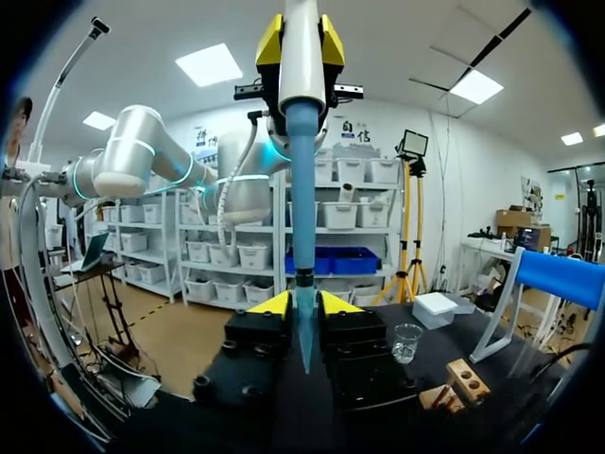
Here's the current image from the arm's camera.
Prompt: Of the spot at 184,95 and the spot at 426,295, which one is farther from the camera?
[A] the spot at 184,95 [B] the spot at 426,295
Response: A

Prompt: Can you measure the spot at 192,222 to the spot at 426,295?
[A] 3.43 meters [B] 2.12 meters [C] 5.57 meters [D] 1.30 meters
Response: B

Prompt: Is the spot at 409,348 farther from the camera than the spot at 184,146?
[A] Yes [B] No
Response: B

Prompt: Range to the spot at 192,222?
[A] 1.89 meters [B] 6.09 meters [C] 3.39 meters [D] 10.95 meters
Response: A

